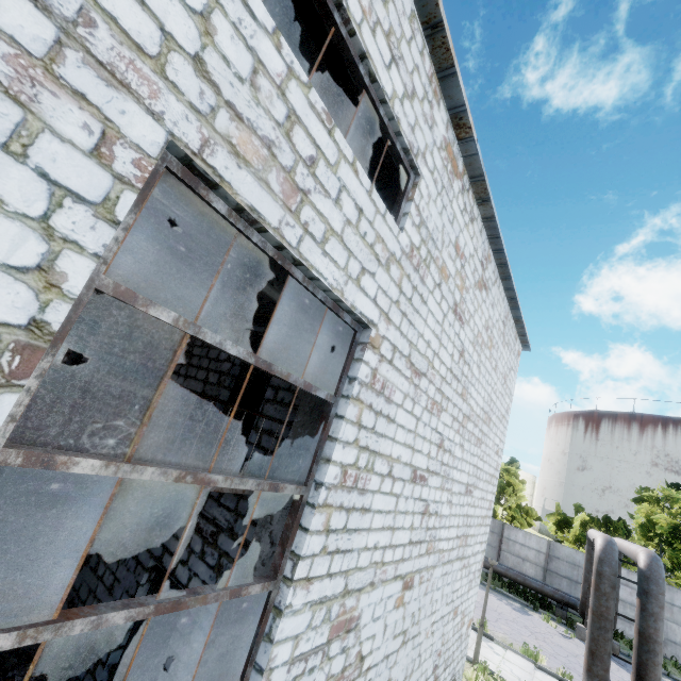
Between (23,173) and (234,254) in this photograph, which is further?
(234,254)

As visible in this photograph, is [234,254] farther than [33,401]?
No

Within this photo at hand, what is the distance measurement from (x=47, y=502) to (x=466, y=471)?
29.8 feet

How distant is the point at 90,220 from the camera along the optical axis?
6.28 ft

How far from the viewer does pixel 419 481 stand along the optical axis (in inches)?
243

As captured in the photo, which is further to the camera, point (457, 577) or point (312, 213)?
point (457, 577)

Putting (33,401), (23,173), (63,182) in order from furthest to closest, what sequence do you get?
(33,401)
(63,182)
(23,173)

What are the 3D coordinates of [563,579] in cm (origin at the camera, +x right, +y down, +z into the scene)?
(1486, 1593, 2270)

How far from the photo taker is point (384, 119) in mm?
4348

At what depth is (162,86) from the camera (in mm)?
2145

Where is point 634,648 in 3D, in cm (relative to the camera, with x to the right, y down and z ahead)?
(803, 841, 930)

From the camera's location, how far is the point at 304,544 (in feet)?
12.1

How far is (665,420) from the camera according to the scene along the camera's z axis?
227 feet

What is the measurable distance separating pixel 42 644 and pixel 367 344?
26.7ft

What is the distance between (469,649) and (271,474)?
43.0 ft

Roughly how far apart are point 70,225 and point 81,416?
10.0 m

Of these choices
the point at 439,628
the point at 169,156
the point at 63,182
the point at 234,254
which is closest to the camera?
the point at 63,182

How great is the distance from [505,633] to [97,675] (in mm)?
16572

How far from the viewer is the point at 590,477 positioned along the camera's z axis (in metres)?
75.6

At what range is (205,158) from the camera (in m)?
2.41

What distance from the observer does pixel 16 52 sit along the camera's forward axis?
1622 mm

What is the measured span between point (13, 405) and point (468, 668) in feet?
49.7

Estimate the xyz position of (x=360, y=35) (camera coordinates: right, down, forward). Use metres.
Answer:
(0.21, -3.27, 3.65)
